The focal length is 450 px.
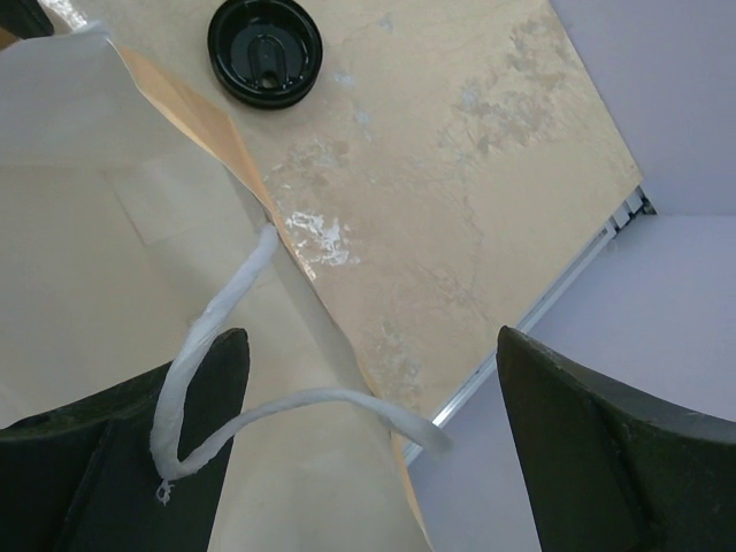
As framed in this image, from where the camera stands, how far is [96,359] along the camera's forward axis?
14.77 inches

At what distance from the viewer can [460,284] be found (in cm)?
49.6

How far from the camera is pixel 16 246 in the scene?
0.34 meters

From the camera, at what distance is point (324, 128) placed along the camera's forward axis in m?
0.42

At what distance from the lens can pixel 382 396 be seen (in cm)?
47.8

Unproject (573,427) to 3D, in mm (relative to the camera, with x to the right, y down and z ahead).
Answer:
(40, 30, 93)

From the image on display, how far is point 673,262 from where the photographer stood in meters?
0.52

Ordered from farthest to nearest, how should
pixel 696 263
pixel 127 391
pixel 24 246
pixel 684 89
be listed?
pixel 696 263, pixel 684 89, pixel 24 246, pixel 127 391

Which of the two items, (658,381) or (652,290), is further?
(652,290)

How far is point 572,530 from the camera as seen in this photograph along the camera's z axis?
0.306 feet

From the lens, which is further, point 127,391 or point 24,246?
point 24,246

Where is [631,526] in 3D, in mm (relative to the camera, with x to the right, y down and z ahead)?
(41, 39, 72)

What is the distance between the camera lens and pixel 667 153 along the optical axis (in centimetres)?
52.2

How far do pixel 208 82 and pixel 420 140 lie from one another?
20.2cm

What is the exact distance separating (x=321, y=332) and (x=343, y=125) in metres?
0.20

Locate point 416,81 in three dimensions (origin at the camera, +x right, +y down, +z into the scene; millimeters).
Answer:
(39, -200, 446)

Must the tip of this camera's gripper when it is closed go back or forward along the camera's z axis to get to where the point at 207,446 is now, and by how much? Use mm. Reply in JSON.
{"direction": "back", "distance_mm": 38}

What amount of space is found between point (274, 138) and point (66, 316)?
0.23 m

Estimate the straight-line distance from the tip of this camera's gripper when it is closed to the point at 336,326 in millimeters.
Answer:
303

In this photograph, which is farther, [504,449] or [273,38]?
[504,449]

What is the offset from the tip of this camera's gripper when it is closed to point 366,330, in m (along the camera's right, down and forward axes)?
(-0.010, 0.031, 0.312)

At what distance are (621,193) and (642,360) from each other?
0.738 feet

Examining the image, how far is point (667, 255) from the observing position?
0.53 metres

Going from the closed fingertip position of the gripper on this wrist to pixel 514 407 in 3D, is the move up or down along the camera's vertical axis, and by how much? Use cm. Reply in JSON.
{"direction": "down", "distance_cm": 1.8}

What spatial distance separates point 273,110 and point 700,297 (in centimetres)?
46.3

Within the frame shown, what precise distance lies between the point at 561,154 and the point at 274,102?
1.099 ft

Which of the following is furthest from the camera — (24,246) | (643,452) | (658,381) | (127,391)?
(658,381)
